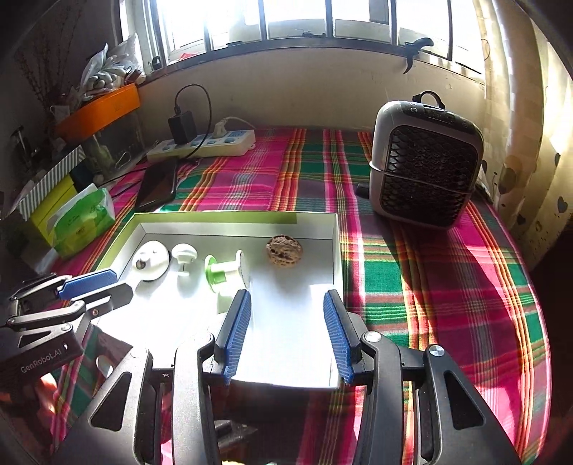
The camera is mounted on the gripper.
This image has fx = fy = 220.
<question>Moving the power strip so it sits at the brown walnut: farther from the camera, or closer to the camera?</question>
<answer>closer</answer>
<question>In the picture, does the path from the white suction hook to the grey fan heater go down or up?</question>
<answer>up</answer>
<question>The green-and-white spool stays put; to reach it, must the power strip move farther from the camera or closer to it?</question>
<answer>closer</answer>
<question>For moving the power strip to the brown walnut, state the direction in the image: up or down.</question>
<answer>down</answer>
